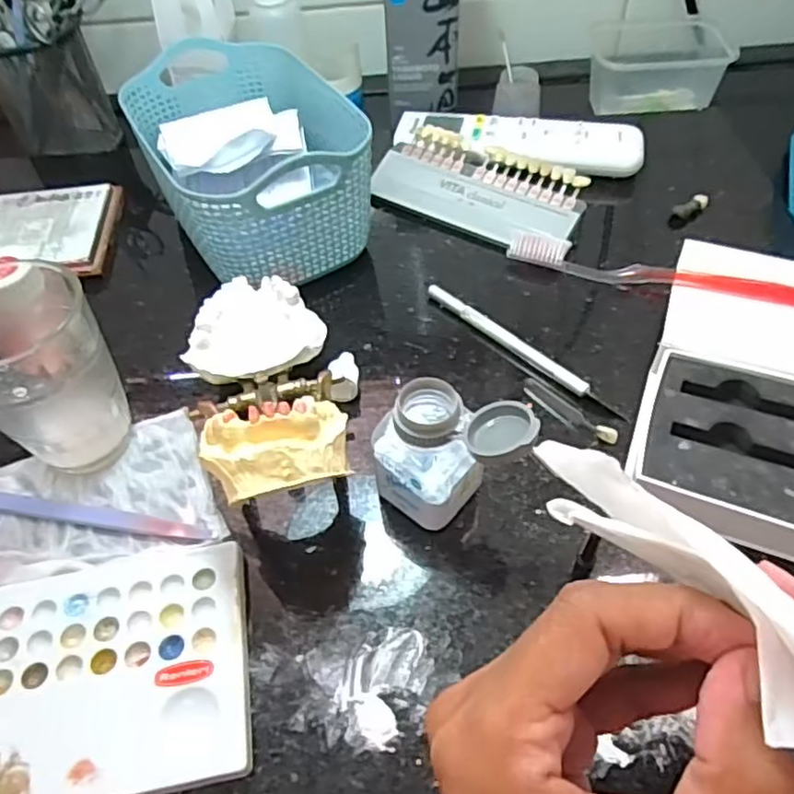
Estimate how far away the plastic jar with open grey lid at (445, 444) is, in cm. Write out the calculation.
Endpoints: (399, 511), (517, 401)
Physical span ≈ 7.1 cm
Span in the image = √((517 - 399)² + (511 - 401)²) = 161 px
Focal length ≈ 650 px
Distance from the camera = focal length · physical span / span in the image = 650 · 7.1 / 161 = 28.7 cm
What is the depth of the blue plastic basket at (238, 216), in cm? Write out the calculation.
Endpoints: (132, 129), (373, 129)
Physical span ≈ 15.8 cm
Span in the image = 373 - 132 = 241 px
Distance from the camera = focal length · physical span / span in the image = 650 · 15.8 / 241 = 42.6 cm
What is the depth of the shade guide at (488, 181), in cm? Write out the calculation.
Endpoints: (381, 159), (579, 221)
Physical span ≈ 14.3 cm
Span in the image = √((579 - 381)² + (221 - 159)²) = 207 px
Distance from the camera = focal length · physical span / span in the image = 650 · 14.3 / 207 = 44.9 cm
